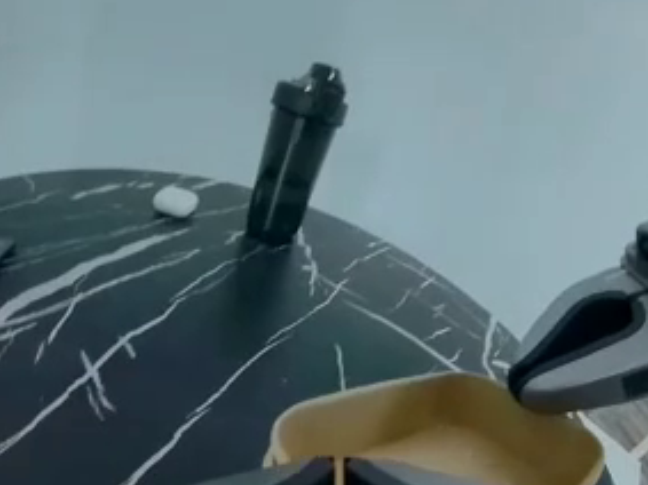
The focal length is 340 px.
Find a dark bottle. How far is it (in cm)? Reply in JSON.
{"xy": [307, 108], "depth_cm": 34.4}
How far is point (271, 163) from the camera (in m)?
0.388
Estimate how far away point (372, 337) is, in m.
0.343
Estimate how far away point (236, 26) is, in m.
0.587
